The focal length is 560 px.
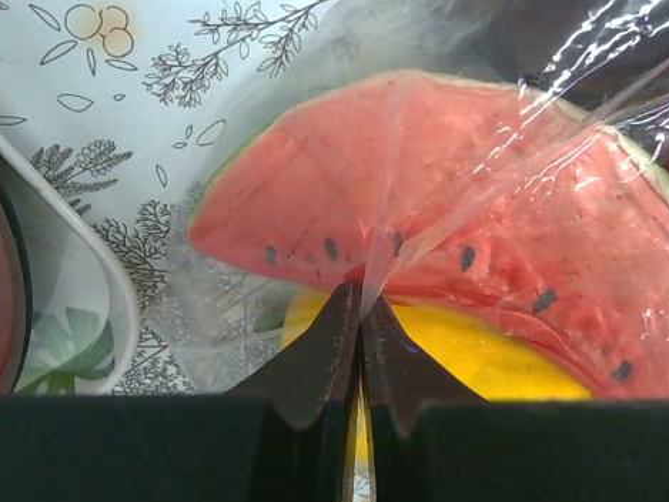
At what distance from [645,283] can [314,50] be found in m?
0.11

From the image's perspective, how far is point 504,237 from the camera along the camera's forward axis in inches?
5.31

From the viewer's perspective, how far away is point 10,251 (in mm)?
152

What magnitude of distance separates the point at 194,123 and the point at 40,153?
0.05m

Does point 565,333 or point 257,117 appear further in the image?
point 257,117

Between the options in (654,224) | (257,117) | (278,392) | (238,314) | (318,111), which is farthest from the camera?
(238,314)

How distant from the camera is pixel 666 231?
0.407 feet

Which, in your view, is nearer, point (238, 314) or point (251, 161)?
point (251, 161)

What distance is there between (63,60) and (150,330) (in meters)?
0.10

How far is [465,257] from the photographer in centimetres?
13.7

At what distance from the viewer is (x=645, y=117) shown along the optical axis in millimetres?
129

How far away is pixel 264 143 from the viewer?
0.15 meters

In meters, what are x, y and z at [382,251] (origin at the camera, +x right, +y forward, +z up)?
(0.012, 0.142, 0.000)

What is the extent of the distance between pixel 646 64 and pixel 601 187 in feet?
0.10

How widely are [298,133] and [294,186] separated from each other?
14 mm

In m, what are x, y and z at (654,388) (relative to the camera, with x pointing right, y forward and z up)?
(0.077, 0.131, -0.033)

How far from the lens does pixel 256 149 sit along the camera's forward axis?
0.499ft

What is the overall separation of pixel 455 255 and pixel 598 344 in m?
0.04

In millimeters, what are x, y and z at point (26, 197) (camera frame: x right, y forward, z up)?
(-91, 170, 16)

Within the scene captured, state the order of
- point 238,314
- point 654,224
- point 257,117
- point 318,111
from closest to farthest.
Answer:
1. point 654,224
2. point 318,111
3. point 257,117
4. point 238,314

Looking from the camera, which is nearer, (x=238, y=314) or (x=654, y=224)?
(x=654, y=224)

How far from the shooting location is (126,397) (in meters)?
0.04

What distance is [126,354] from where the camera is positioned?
18.4 cm
